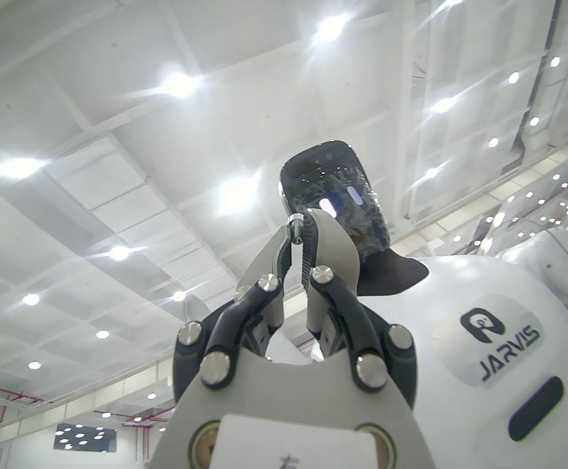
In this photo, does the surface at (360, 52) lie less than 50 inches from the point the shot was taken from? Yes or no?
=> No
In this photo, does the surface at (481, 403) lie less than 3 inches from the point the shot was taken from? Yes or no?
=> No
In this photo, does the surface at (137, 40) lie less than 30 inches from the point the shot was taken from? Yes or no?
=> No
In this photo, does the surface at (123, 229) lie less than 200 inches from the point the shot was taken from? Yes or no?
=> Yes
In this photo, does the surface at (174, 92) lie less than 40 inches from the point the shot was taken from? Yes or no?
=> No
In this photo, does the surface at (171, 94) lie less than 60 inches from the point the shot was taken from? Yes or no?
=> No
